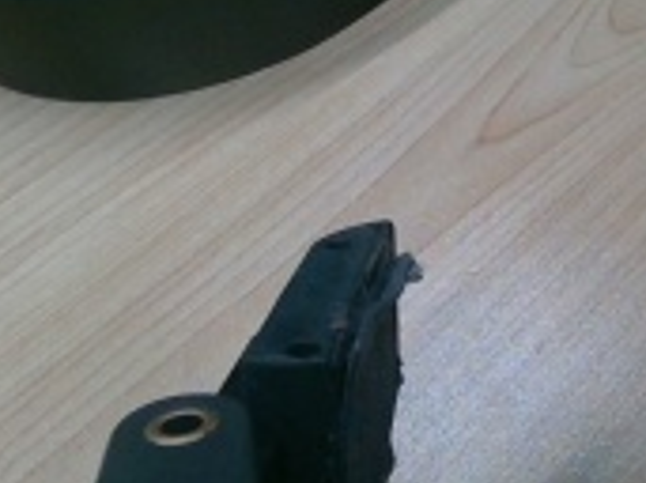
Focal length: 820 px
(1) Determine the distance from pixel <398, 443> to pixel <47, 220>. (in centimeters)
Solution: About 9.7 centimeters
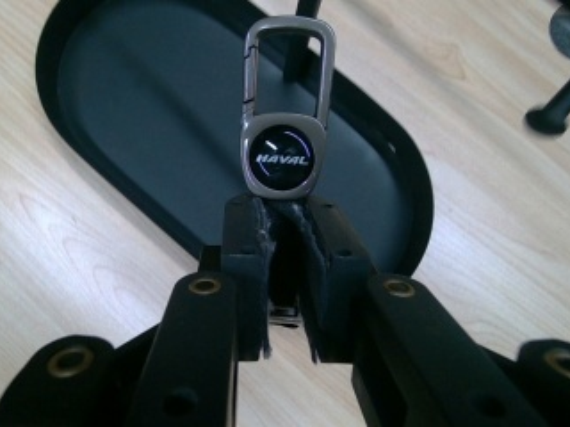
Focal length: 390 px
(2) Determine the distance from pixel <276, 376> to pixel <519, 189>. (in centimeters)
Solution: About 22.2 centimeters
